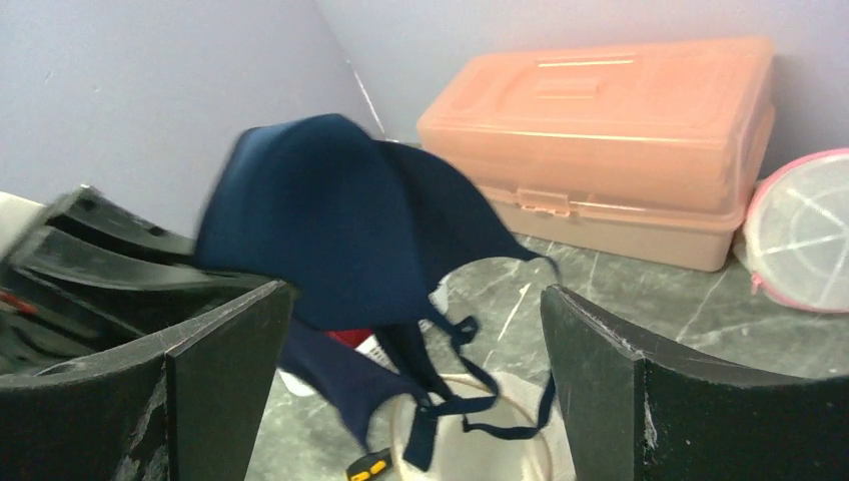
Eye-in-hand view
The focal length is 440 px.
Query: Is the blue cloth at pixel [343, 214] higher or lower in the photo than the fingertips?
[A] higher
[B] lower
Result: A
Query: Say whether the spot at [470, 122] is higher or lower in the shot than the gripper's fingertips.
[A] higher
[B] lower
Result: A
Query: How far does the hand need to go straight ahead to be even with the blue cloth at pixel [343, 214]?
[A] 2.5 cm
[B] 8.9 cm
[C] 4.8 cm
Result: B
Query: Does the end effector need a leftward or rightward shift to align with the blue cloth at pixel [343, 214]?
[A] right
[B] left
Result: B
